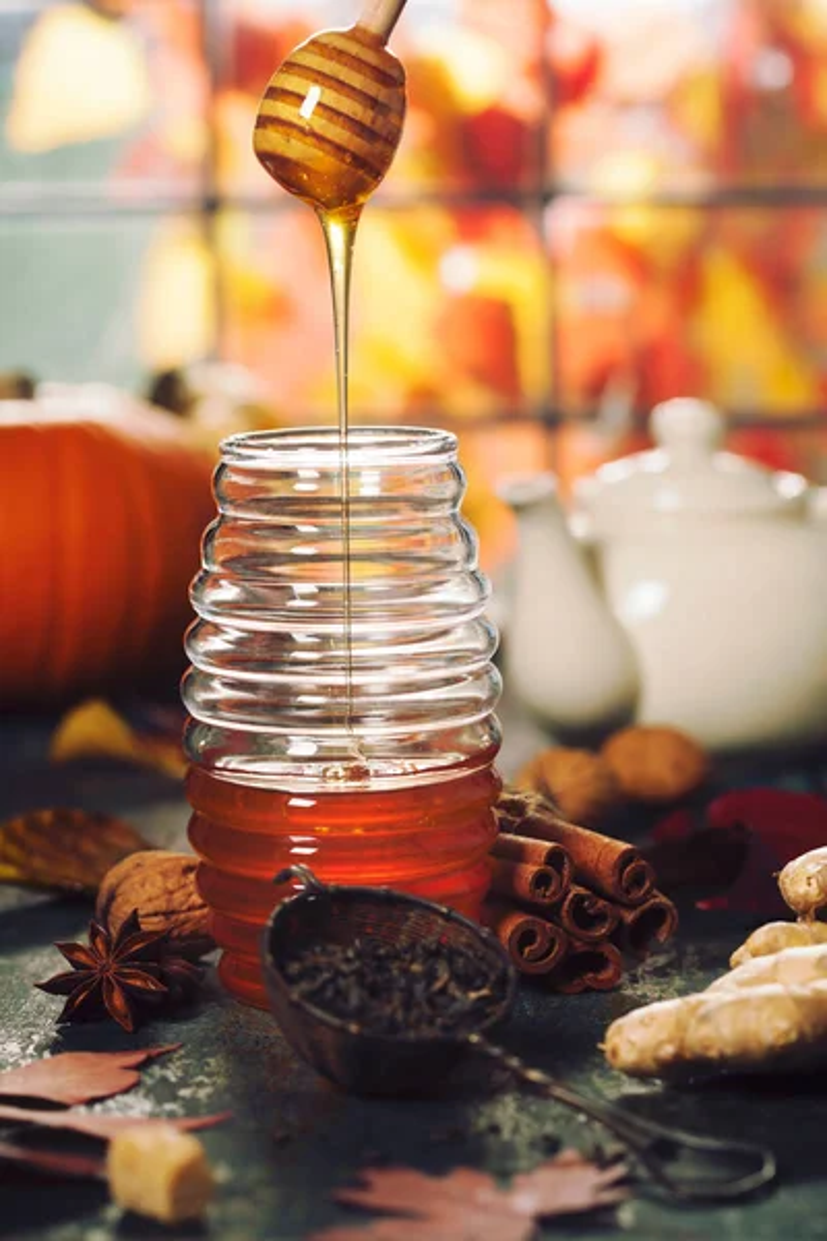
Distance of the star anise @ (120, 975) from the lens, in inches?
24 in
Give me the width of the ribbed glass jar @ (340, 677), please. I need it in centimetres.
6 cm
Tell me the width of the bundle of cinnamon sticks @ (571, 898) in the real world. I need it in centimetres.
4 cm
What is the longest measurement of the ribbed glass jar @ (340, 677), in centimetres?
12 cm
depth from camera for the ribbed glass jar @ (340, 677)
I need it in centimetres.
63 cm
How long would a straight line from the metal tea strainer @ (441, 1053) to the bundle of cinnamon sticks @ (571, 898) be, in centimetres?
9 cm
